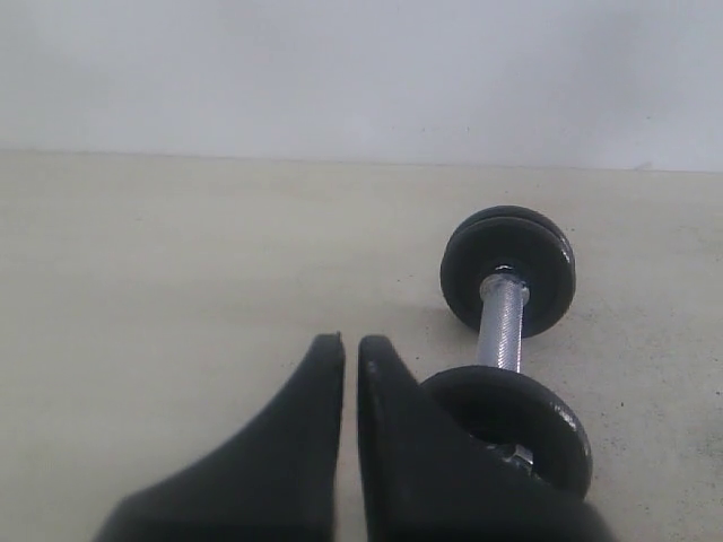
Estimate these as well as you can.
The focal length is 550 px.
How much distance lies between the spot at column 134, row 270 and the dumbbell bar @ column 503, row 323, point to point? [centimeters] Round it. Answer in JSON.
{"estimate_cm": 31}
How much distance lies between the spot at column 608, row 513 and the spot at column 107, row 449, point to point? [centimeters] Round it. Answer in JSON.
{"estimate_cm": 27}
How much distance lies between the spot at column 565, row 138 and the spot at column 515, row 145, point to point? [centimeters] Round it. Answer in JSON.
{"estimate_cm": 6}
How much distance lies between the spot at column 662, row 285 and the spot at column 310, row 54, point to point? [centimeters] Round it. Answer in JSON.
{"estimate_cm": 42}
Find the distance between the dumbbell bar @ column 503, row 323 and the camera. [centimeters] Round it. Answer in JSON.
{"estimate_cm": 33}
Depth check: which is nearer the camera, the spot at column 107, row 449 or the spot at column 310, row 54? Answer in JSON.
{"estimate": "spot at column 107, row 449"}
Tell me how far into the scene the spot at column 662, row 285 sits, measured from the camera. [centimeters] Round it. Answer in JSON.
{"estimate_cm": 47}
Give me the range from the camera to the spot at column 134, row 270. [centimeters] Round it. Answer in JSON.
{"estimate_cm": 47}
